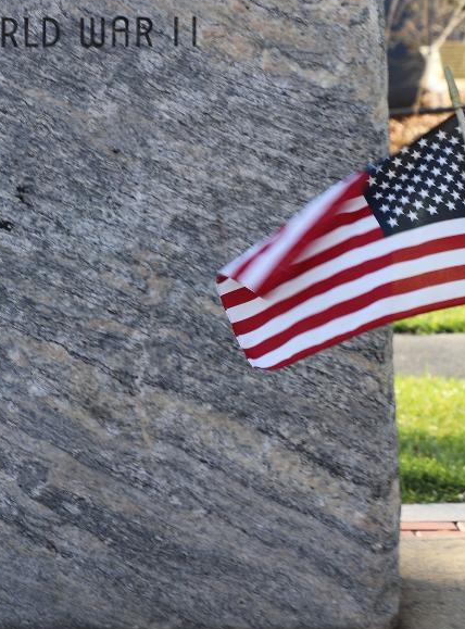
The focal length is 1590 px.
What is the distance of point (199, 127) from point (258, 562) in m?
1.13

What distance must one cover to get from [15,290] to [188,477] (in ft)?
2.15

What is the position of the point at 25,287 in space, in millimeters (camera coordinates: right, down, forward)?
(-533, -69, 4079)

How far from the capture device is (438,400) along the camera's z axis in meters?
6.98

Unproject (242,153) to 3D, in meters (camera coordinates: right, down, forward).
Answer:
(0.03, -0.41, 4.04)

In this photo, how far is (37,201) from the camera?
4050 millimetres

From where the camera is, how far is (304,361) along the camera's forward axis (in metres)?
4.12

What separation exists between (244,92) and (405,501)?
2.08 m

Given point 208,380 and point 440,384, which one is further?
point 440,384

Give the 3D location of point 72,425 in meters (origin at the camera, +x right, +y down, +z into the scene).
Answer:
(-0.41, 0.29, 4.12)

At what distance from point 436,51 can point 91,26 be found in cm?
1620

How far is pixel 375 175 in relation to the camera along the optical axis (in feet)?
11.0

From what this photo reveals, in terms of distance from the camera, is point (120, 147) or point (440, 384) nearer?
point (120, 147)

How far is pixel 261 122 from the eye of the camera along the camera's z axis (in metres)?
4.03

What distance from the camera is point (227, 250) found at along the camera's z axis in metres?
4.06

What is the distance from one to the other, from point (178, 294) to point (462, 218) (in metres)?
0.99

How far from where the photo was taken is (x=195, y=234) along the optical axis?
406 cm

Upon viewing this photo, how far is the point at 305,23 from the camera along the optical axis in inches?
158

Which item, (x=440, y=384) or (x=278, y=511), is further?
(x=440, y=384)

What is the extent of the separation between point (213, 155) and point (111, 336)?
0.53 m

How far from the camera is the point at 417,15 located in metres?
28.3
